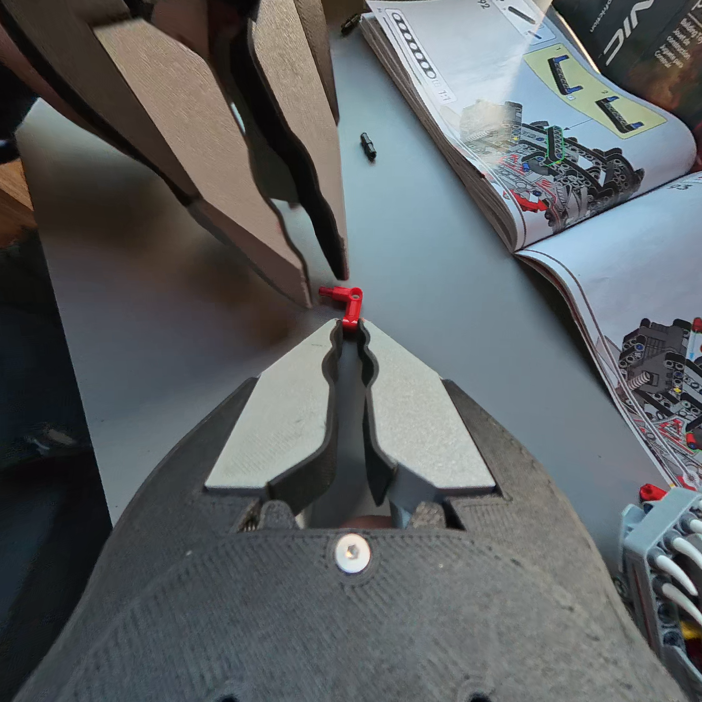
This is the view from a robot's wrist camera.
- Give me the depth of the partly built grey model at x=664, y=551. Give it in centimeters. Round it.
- 10 cm.
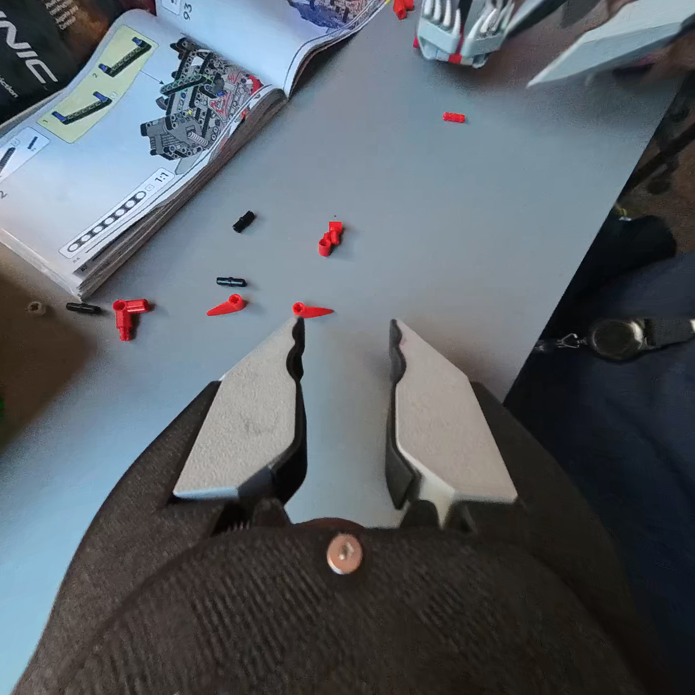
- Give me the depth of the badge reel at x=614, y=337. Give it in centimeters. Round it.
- 19 cm.
